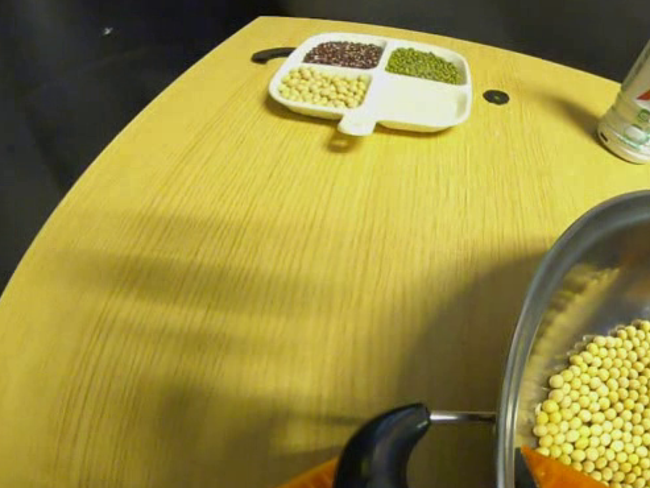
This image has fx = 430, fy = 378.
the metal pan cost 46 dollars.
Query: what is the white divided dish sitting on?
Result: the white divided dish is on the wooden table.
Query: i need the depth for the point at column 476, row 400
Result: 16.6 centimetres.
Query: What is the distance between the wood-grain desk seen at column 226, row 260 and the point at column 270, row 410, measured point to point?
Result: 9.0 centimetres.
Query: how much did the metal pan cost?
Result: the metal pan cost 46 dollars.
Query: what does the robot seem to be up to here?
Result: scooping or moving beans
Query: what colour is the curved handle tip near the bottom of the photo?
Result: black
